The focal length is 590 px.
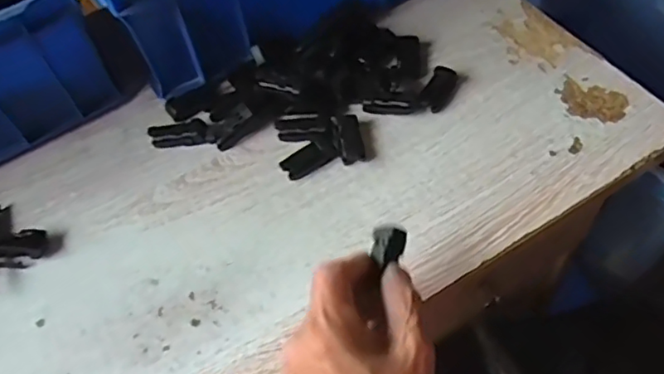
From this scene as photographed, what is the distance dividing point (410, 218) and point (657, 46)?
0.623 m

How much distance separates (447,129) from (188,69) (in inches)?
9.25

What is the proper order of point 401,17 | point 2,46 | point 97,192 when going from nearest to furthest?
point 2,46, point 97,192, point 401,17

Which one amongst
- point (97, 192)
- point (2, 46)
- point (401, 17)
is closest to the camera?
point (2, 46)

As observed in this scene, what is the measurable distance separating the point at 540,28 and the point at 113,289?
0.438 meters

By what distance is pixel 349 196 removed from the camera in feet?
1.545

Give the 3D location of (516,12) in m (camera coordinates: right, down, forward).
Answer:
(0.179, -0.169, 0.564)

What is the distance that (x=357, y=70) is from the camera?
53.9 cm

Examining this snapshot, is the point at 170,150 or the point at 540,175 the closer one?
the point at 540,175

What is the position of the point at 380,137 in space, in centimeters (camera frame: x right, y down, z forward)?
(4.2, -4.2, 49.7)

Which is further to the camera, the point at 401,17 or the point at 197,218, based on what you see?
the point at 401,17

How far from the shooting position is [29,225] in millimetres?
476

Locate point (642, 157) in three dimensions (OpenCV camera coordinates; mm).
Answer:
(248, -23, 462)

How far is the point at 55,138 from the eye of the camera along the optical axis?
53.4cm

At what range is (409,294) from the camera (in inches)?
13.53

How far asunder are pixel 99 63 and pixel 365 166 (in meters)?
0.244

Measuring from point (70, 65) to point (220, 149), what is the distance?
139 millimetres

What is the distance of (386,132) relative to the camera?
1.639 ft

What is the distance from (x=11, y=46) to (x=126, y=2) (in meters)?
0.092

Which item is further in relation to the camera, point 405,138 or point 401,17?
point 401,17

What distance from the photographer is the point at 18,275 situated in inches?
17.84

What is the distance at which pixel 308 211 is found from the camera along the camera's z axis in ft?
1.524

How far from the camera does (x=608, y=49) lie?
36.40 inches
